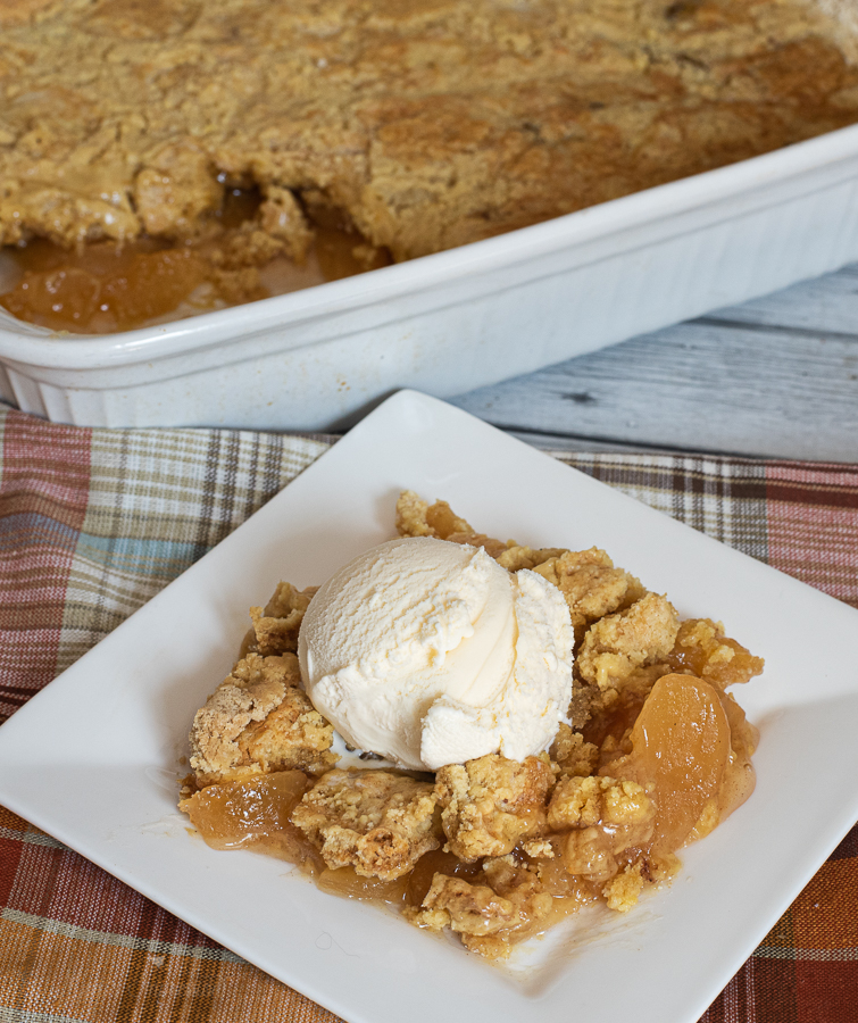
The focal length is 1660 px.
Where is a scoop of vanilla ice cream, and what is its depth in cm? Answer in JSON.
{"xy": [439, 654], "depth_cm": 34.6}
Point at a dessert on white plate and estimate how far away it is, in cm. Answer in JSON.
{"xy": [475, 733], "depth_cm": 34.4}
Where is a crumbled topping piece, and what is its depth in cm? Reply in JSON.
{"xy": [369, 821], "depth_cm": 34.0}
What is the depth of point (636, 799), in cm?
33.9
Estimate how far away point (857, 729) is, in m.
0.369
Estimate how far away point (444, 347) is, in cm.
45.4
